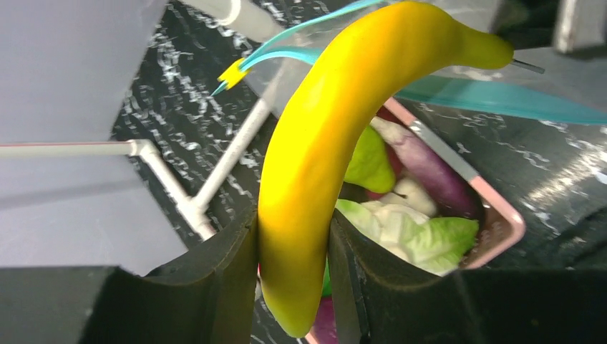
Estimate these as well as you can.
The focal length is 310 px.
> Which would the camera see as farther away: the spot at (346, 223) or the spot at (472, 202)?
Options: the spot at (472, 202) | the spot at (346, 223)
the spot at (472, 202)
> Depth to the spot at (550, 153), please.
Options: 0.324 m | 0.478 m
0.324 m
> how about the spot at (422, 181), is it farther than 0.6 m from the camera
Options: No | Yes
No
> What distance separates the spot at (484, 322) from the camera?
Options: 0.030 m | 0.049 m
0.030 m
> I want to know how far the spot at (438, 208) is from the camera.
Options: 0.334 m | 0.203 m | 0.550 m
0.334 m
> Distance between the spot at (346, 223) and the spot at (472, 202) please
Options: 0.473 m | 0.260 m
0.260 m
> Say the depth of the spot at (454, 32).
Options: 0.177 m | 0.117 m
0.117 m
